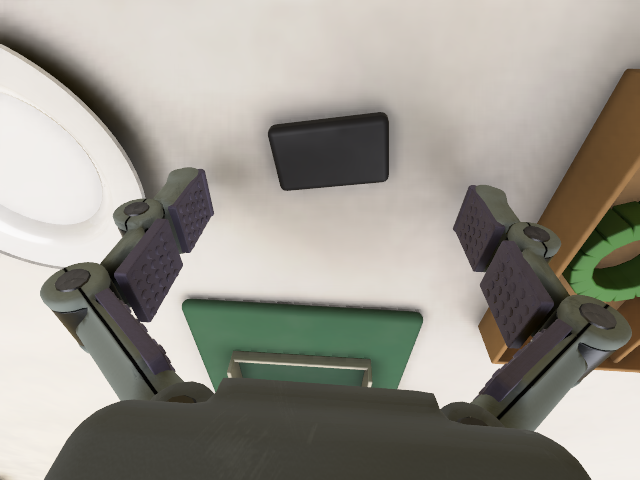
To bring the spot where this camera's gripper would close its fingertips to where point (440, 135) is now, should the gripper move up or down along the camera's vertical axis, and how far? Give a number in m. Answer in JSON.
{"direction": "up", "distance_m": 0.027}

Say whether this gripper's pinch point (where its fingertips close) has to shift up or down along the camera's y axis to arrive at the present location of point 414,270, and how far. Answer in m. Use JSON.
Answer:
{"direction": "down", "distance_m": 0.036}

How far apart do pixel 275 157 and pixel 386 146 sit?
0.05m

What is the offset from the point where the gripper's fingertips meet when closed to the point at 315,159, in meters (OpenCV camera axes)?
(-0.008, -0.017, 0.000)

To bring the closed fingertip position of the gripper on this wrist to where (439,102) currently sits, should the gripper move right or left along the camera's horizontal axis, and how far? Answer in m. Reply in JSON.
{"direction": "right", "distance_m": 0.042}

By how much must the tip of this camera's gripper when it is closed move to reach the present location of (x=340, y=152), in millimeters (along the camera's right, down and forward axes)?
(3, -19, -3)

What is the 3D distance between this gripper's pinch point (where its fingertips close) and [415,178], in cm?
4.2

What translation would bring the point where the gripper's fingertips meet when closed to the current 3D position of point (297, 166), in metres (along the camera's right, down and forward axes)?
(-0.016, -0.014, 0.003)

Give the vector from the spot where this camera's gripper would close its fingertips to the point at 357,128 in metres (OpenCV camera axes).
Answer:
(0.009, -0.027, -0.010)

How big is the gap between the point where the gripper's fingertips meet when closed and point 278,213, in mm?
42

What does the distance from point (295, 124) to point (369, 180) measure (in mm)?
40

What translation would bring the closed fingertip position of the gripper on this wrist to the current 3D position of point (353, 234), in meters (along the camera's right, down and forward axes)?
(0.012, 0.015, 0.037)

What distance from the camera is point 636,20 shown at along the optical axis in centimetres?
11.0

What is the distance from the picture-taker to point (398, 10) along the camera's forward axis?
0.11 m

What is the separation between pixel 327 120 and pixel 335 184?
0.03 metres

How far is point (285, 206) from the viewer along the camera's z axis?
166 millimetres

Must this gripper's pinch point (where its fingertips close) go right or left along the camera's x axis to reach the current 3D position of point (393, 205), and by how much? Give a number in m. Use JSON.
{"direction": "right", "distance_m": 0.031}

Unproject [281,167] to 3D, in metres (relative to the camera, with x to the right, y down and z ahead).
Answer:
(-0.017, -0.032, 0.142)

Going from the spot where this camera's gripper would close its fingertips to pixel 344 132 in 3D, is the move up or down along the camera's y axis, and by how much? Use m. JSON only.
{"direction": "up", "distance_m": 0.025}

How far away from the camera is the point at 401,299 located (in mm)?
209
